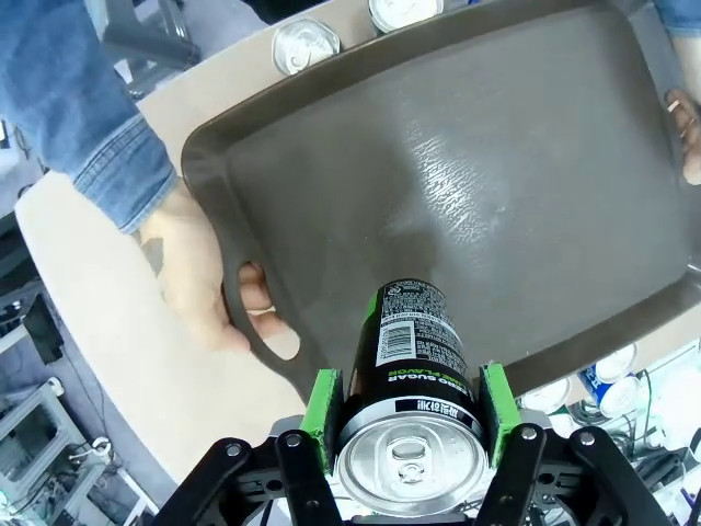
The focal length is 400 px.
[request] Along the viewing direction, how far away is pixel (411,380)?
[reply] 4.9 inches
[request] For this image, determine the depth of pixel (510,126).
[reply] 11.3 inches
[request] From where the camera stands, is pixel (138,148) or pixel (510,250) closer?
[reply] pixel (138,148)
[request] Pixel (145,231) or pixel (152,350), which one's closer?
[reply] pixel (145,231)
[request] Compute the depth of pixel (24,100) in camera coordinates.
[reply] 6.3 inches
